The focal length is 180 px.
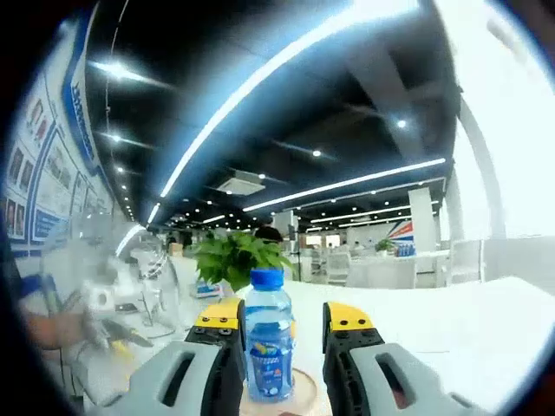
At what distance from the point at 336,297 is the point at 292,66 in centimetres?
230.2

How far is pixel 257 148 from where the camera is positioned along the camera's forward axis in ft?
10.435

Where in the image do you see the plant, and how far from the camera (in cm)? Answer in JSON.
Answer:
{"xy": [235, 256], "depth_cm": 59.2}

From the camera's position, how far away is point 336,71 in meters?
1.662

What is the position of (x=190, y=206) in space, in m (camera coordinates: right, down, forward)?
(-2.807, -0.208, 4.956)

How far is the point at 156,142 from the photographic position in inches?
100.89

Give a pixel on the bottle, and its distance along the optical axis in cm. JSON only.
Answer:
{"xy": [269, 347], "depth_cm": 16.7}

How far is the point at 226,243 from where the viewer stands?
0.622 metres

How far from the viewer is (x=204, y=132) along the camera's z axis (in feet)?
7.498

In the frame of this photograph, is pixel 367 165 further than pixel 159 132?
Yes

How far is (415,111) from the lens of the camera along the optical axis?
6.429 feet

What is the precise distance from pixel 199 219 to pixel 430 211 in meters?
6.462

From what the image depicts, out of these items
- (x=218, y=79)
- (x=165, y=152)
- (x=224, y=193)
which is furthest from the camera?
(x=224, y=193)

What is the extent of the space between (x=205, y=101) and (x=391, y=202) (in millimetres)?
5211

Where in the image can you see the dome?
[152,276]

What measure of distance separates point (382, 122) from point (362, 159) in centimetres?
103.0

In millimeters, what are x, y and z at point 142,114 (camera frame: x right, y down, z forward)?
(-2210, -1542, 1891)

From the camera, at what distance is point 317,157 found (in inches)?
133.80

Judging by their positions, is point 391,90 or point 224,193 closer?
point 391,90

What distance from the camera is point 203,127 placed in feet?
8.002
